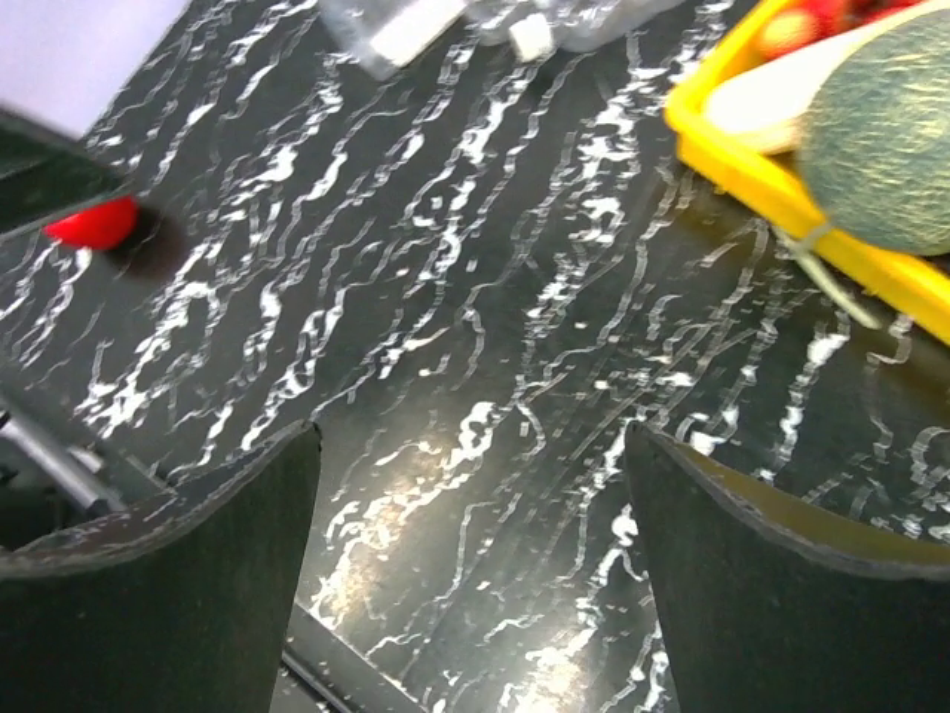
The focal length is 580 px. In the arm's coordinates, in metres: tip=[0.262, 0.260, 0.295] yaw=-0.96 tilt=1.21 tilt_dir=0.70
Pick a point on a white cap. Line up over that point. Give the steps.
White cap: at (532, 37)
Spot straight below the gripper: (573, 516)
Offset right in the image ≈ -0.005 m
Offset up in the image ≈ 0.375 m
Image right, in the arm's axes = (cos(yaw), sin(yaw)) = (cos(-0.96), sin(-0.96)) = (0.574, -0.819)
Image up, in the arm's axes = (-sin(yaw), cos(yaw)) = (0.819, 0.574)
Move = offset right × image right + offset up × image up = -0.005 × (0.574, -0.819) + 0.375 × (0.819, 0.574) = (0.304, 0.219) m
Goal = tip + move = (0.262, 0.260) + (0.304, 0.219) = (0.566, 0.479) m
Length of the move = √(0.304² + 0.219²) = 0.375 m
Already lined up (within 0.02 m)? 0.375 ≥ 0.02, so no
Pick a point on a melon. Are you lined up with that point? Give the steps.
Melon: at (876, 127)
Spot straight below the gripper: (573, 516)
Offset right in the image ≈ 0.169 m
Offset up in the image ≈ 0.165 m
Image right, in the arm's axes = (cos(yaw), sin(yaw)) = (cos(-0.96), sin(-0.96)) = (0.574, -0.819)
Image up, in the arm's axes = (-sin(yaw), cos(yaw)) = (0.819, 0.574)
Move = offset right × image right + offset up × image up = 0.169 × (0.574, -0.819) + 0.165 × (0.819, 0.574) = (0.232, -0.044) m
Goal = tip + move = (0.262, 0.260) + (0.232, -0.044) = (0.494, 0.216) m
Length of the move = √(0.232² + (-0.044)²) = 0.236 m
Lined up (within 0.02 m)? 0.236 ≥ 0.02, so no
